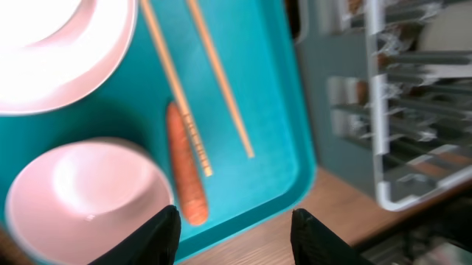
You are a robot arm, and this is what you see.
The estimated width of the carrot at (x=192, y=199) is 0.022 meters.
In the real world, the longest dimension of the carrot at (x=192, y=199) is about 0.126 meters.
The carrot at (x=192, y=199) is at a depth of 0.239 meters.
